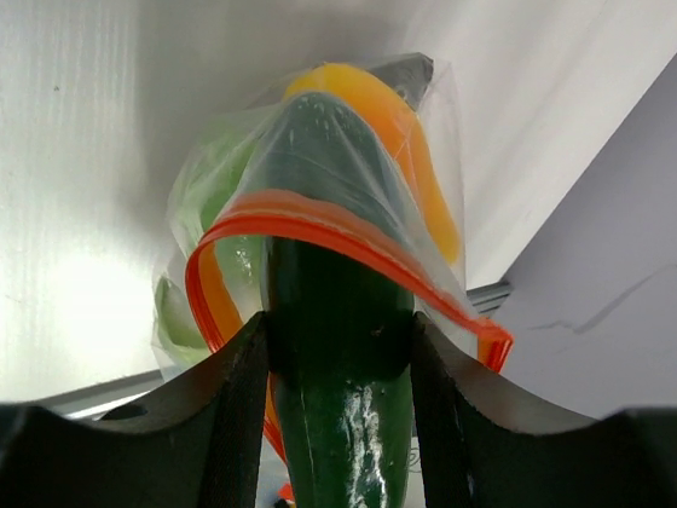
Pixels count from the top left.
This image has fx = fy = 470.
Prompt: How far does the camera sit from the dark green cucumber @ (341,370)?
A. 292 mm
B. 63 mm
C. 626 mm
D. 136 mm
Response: D

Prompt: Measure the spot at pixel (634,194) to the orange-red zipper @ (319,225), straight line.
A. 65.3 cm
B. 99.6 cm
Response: A

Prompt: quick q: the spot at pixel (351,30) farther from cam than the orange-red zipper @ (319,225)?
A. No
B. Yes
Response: B

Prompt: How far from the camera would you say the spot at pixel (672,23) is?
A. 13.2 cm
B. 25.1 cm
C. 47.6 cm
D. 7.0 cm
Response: C

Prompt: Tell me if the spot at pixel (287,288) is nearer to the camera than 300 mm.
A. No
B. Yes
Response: B

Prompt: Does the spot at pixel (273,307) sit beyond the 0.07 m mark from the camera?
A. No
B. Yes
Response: B

